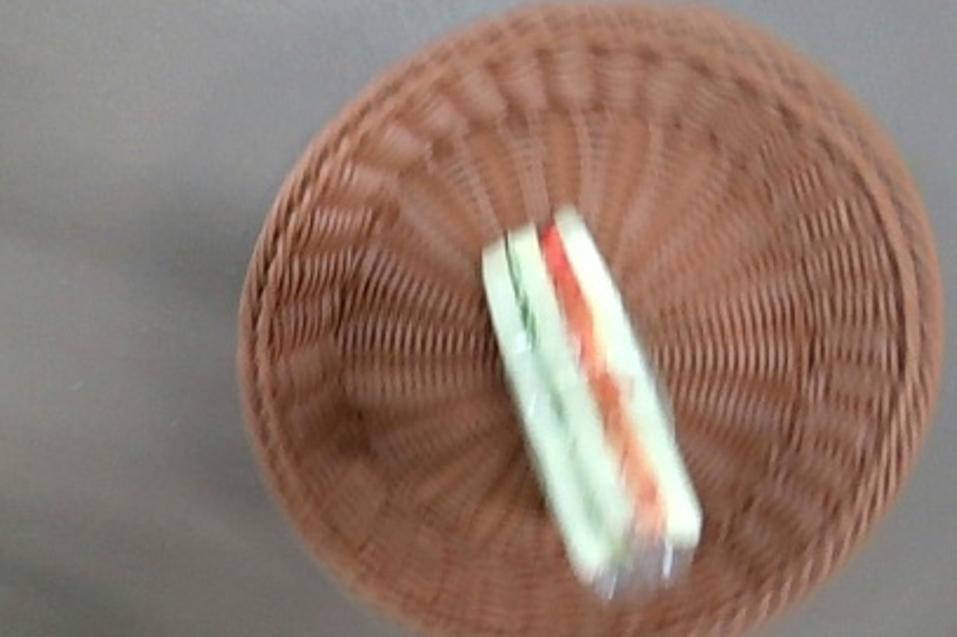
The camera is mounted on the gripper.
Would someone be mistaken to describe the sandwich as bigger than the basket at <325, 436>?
yes
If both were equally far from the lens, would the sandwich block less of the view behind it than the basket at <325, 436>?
yes
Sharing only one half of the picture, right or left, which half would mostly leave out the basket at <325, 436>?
right
